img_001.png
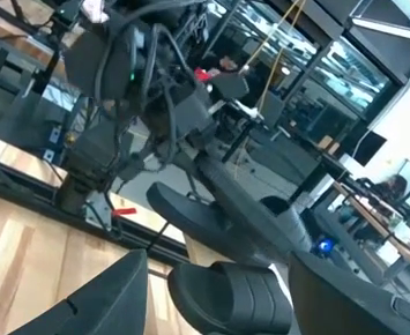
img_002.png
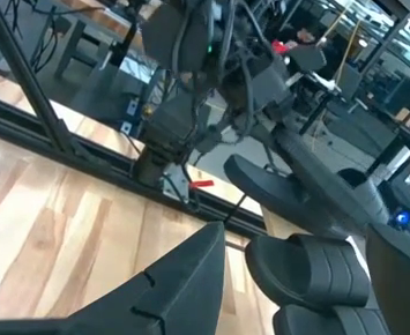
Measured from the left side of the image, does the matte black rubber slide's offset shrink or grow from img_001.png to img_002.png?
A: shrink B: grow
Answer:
B
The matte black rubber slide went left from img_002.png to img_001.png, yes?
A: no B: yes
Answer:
B
